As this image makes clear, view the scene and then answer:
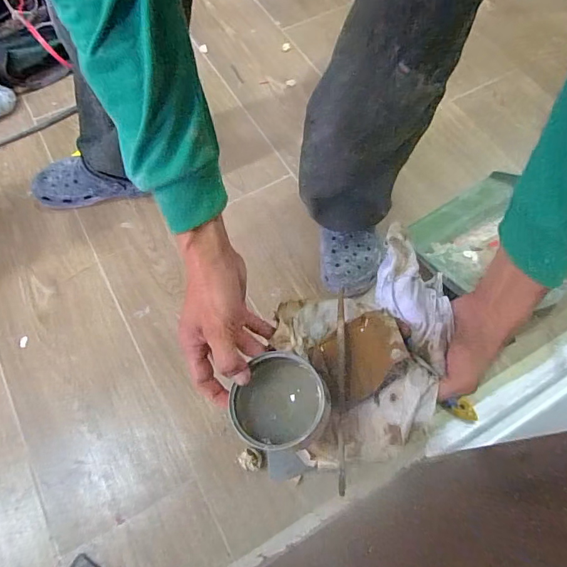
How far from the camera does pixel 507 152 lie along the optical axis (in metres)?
0.900

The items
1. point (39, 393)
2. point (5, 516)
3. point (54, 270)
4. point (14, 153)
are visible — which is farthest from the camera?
point (14, 153)

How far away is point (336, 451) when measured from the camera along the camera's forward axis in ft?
1.372

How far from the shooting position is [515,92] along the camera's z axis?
996mm

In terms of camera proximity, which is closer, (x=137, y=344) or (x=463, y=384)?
(x=463, y=384)

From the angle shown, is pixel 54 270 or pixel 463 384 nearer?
pixel 463 384

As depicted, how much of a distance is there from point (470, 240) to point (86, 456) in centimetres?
74.1

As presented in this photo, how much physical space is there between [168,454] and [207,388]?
31.2 centimetres

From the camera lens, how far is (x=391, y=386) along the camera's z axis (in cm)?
40.4

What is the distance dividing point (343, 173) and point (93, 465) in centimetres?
56.4

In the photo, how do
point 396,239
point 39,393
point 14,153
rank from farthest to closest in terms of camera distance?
point 14,153, point 39,393, point 396,239

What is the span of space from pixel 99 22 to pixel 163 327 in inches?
20.26

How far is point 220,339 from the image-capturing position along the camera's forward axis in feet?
1.212

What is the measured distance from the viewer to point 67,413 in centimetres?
66.4

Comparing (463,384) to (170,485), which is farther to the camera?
(170,485)

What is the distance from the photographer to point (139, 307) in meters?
0.741

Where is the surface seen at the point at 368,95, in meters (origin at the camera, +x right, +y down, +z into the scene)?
(0.101, -0.223, 0.511)

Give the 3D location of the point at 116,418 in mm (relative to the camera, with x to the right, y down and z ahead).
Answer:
(-259, 209, 664)

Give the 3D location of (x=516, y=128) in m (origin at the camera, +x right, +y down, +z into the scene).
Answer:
(0.509, -0.337, 0.940)

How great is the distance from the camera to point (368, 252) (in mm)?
746

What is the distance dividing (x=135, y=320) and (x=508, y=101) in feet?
3.090

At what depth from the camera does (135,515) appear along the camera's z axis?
61.0 cm

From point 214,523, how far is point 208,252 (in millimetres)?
433
